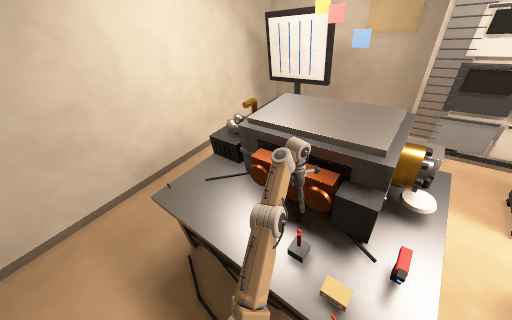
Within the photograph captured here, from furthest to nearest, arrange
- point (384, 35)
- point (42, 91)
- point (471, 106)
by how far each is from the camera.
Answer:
point (384, 35) > point (471, 106) > point (42, 91)

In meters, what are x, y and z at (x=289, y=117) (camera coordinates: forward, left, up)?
(1.549, -0.249, 0.316)

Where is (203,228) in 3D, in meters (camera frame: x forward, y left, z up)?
(1.481, 0.374, -0.487)

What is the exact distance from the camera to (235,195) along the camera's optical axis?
1.71 m

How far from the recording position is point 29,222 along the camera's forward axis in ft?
7.41

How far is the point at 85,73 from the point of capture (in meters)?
2.26

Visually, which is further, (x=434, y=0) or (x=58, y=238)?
(x=434, y=0)

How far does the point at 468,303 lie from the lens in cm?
160.4

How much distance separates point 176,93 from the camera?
3.15 metres

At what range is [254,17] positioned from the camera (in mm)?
3923

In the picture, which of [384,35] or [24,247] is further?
[384,35]

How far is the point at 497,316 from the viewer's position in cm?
152.4

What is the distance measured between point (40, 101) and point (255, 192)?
2.31 m

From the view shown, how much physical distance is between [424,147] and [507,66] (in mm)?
1968

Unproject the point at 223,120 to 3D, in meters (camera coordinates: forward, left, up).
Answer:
(4.076, 0.636, 0.773)

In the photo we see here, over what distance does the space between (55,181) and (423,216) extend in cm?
347.7

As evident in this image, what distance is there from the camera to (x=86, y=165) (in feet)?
8.25

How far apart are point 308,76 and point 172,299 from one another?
337.3 centimetres

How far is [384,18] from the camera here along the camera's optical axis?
321.3 centimetres

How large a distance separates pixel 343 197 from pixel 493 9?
2.57 metres

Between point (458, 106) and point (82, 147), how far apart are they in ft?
14.80

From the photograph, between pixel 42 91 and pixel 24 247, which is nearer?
pixel 42 91

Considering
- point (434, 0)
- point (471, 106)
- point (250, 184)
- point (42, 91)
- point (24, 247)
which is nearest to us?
point (250, 184)
